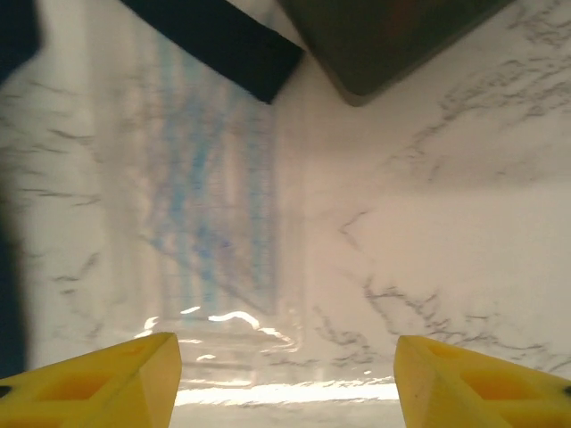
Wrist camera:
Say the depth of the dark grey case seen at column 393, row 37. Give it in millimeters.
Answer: It's 106 millimeters away.
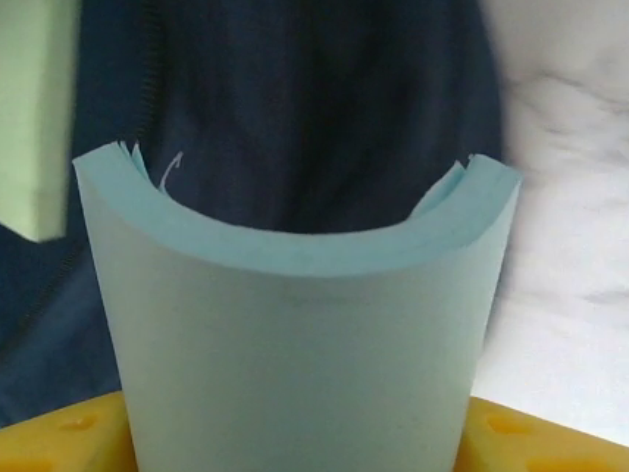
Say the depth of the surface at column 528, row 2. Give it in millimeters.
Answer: It's 170 millimeters away.
